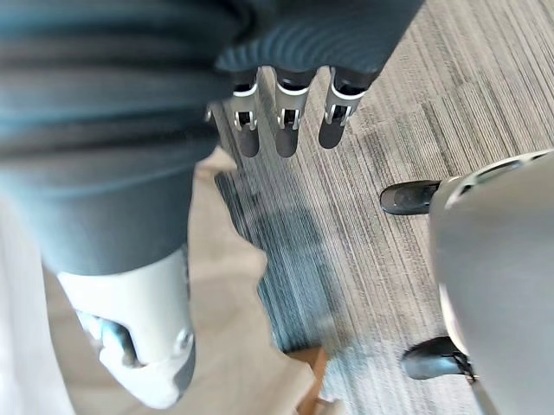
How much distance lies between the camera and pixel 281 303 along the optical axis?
63.0cm

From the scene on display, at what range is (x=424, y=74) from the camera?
526 mm

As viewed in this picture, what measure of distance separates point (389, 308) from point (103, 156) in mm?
617

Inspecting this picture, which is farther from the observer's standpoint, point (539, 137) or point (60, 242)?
point (539, 137)

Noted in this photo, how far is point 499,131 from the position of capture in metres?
0.483

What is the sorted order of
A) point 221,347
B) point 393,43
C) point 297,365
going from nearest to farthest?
point 393,43 → point 221,347 → point 297,365

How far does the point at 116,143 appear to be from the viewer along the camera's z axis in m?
0.045

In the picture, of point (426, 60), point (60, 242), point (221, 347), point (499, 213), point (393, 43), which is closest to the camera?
point (60, 242)

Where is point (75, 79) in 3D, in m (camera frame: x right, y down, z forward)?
(-0.031, -0.022, 0.041)

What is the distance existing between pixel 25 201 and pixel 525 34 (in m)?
0.751

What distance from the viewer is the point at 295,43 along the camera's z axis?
5.9cm

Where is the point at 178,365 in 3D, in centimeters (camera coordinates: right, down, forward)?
(-2.7, 4.4, 7.7)

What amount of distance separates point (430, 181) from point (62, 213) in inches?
22.07

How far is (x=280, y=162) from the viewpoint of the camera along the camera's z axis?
2.076 ft

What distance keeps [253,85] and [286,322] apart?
0.593 m

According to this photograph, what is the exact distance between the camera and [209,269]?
0.949ft

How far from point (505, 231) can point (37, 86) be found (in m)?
0.221

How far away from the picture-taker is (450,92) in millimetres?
511

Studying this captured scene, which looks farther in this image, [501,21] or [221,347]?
[501,21]

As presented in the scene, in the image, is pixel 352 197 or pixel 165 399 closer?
pixel 165 399

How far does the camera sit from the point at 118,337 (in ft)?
0.199

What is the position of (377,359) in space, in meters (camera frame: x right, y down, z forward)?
(0.232, 0.305, 0.564)

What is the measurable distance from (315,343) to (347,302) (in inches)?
4.94
